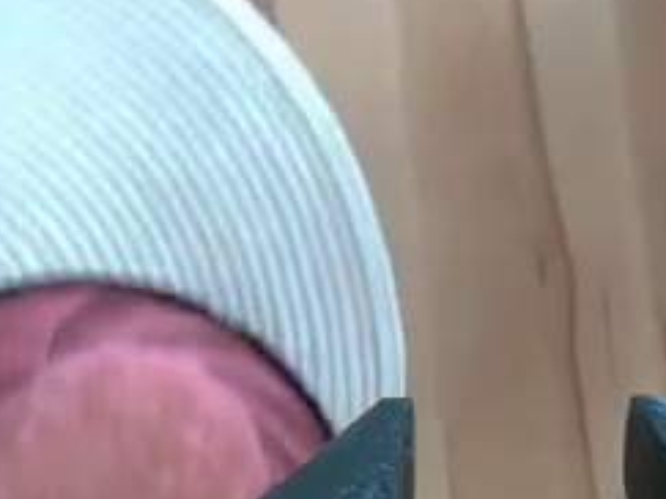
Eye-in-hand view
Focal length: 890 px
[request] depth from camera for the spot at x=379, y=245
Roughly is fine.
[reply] 13 inches
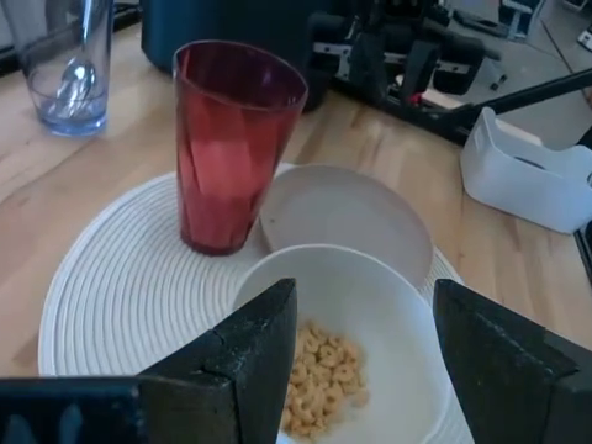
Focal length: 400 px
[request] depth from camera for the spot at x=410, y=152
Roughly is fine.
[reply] 23 inches
